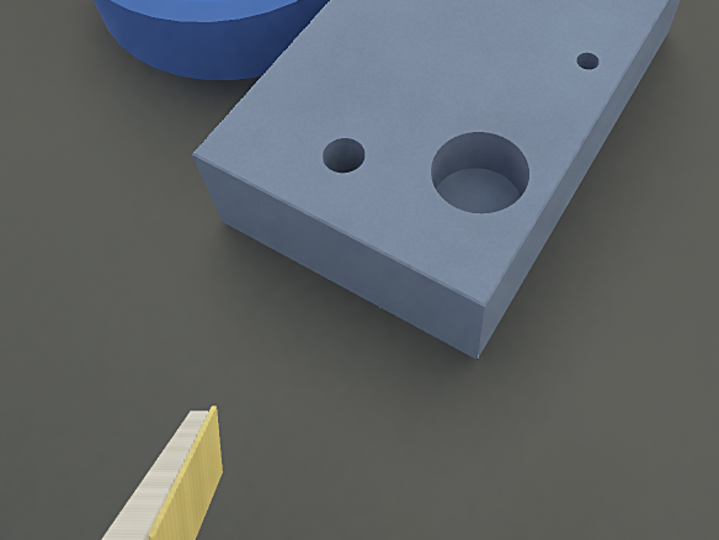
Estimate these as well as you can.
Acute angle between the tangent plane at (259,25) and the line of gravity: 0 deg
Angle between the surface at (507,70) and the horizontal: 0 deg
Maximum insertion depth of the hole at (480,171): 0.6 inches
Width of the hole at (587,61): 0.2 inches
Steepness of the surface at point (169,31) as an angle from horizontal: 90 deg
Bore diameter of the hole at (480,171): 0.9 inches
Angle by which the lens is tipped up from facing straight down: 28 deg
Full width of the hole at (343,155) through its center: 0.4 inches
